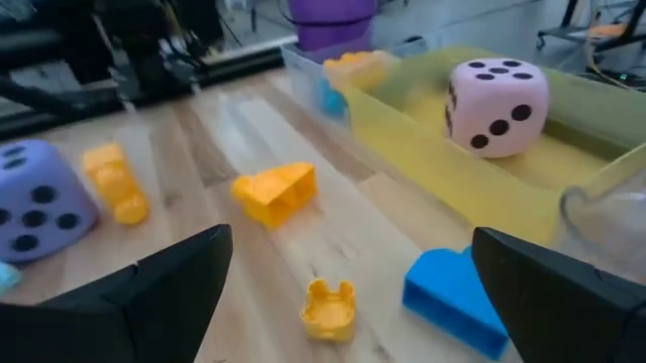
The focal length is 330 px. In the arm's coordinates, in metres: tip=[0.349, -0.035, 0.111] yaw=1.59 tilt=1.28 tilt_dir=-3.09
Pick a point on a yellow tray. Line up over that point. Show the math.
Yellow tray: at (503, 192)
Going straight down, the gripper lands: below the picture
Offset right in the picture ≈ 0.109 m
Offset up in the picture ≈ 0.103 m
Picture right, in the arm's axes = (cos(yaw), sin(yaw)) = (cos(1.59), sin(1.59)) = (-0.019, 1.000)
Picture up, in the arm's axes = (-sin(yaw), cos(yaw)) = (-1.000, -0.019)
Move = offset right × picture right + offset up × picture up = 0.109 × (-0.019, 1.000) + 0.103 × (-1.000, -0.019) = (-0.105, 0.107) m
Target = tip + move = (0.349, -0.035) + (-0.105, 0.107) = (0.244, 0.072) m
Length of the move = √((-0.105)² + 0.107²) = 0.150 m
Lined up already (within 0.02 m)? 0.150 ≥ 0.02, so no
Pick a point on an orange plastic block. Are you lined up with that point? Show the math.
Orange plastic block: at (273, 193)
Going straight down, the gripper lands: below the picture
Offset right in the picture ≈ -0.063 m
Offset up in the picture ≈ 0.144 m
Picture right, in the arm's axes = (cos(yaw), sin(yaw)) = (cos(1.59), sin(1.59)) = (-0.019, 1.000)
Picture up, in the arm's axes = (-sin(yaw), cos(yaw)) = (-1.000, -0.019)
Move = offset right × picture right + offset up × picture up = -0.063 × (-0.019, 1.000) + 0.144 × (-1.000, -0.019) = (-0.143, -0.066) m
Target = tip + move = (0.349, -0.035) + (-0.143, -0.066) = (0.206, -0.101) m
Length of the move = √((-0.143)² + (-0.066)²) = 0.157 m
Lined up (within 0.02 m)? 0.157 ≥ 0.02, so no
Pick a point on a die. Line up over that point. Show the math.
Die: at (499, 90)
Going straight down, the gripper lands: below the picture
Offset right in the picture ≈ 0.144 m
Offset up in the picture ≈ 0.209 m
Picture right, in the arm's axes = (cos(yaw), sin(yaw)) = (cos(1.59), sin(1.59)) = (-0.019, 1.000)
Picture up, in the arm's axes = (-sin(yaw), cos(yaw)) = (-1.000, -0.019)
Move = offset right × picture right + offset up × picture up = 0.144 × (-0.019, 1.000) + 0.209 × (-1.000, -0.019) = (-0.212, 0.140) m
Target = tip + move = (0.349, -0.035) + (-0.212, 0.140) = (0.137, 0.105) m
Length of the move = √((-0.212)² + 0.140²) = 0.254 m
Lined up already (within 0.02 m)? 0.254 ≥ 0.02, so no
